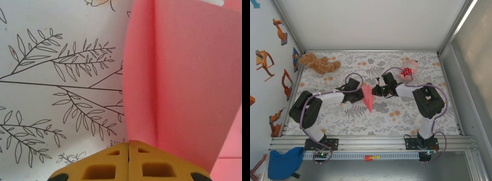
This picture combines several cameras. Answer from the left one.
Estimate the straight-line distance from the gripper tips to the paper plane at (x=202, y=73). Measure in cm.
5.0 cm.
